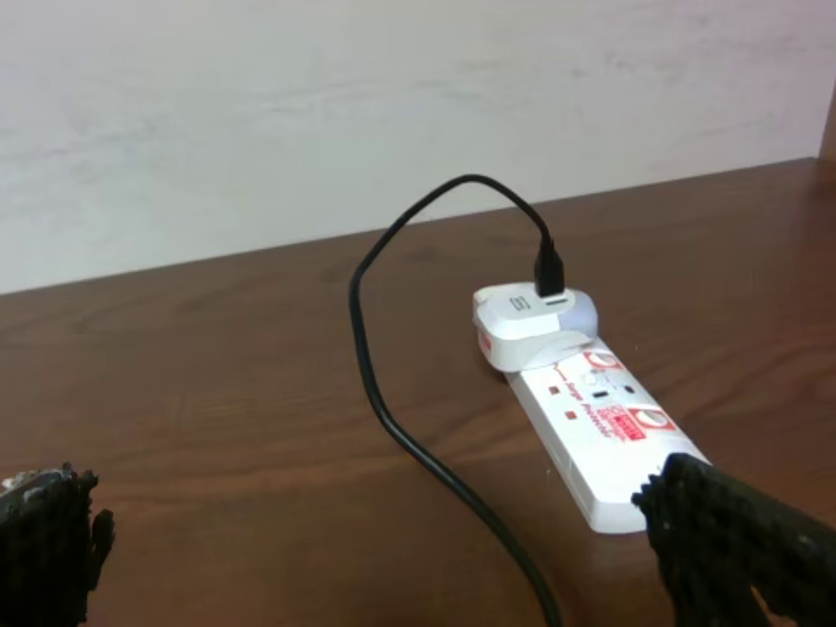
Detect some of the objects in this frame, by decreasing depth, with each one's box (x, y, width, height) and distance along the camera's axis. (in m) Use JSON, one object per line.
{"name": "black cable", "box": [348, 174, 215, 453], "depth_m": 0.350}
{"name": "white plug adapter", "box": [474, 282, 123, 91], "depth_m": 0.340}
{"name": "white power strip", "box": [474, 284, 233, 249], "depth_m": 0.297}

